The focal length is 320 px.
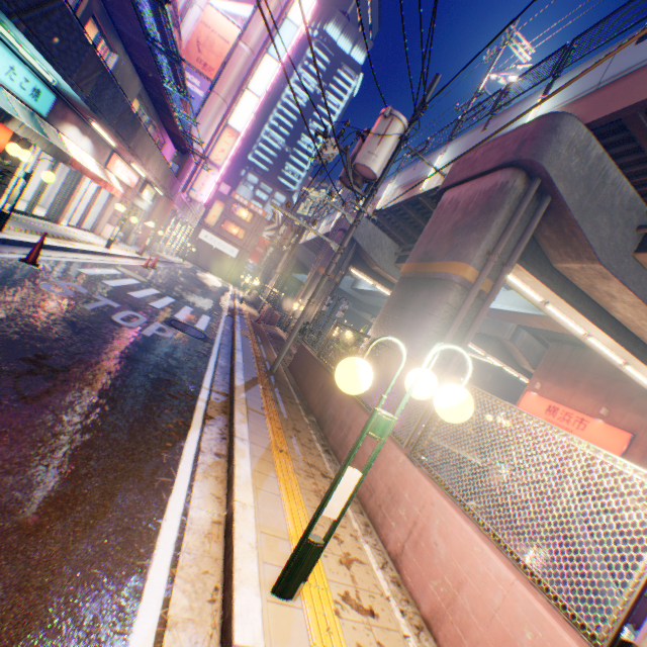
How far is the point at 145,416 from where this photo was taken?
4.34 m

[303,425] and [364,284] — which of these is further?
[364,284]

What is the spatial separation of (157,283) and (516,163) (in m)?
14.4

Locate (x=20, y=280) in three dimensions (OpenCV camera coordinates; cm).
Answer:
(-611, -87, 652)

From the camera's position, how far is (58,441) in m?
3.15

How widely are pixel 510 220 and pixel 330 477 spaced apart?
7.43 meters

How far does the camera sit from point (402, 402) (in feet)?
8.53

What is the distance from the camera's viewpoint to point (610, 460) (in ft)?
8.04

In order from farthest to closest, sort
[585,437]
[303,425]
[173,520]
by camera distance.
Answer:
[585,437] > [303,425] > [173,520]

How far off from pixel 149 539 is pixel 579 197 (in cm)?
1078

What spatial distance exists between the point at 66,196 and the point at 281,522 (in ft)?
54.6

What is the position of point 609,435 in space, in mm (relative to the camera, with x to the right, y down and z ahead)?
(16042, 6275, 18172)

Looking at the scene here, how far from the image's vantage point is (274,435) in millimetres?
5391

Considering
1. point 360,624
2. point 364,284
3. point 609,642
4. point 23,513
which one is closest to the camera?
point 609,642

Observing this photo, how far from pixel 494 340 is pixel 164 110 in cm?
2768

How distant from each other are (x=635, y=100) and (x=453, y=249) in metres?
4.56

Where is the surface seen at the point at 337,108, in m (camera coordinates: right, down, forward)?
(3.33, -52.46, 79.00)

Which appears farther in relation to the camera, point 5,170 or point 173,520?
point 5,170

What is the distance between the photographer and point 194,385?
617 centimetres

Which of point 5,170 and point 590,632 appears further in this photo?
point 5,170

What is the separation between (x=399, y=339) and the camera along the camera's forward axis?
9055mm

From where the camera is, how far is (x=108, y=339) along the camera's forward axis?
20.0ft

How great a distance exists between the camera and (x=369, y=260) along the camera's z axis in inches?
875
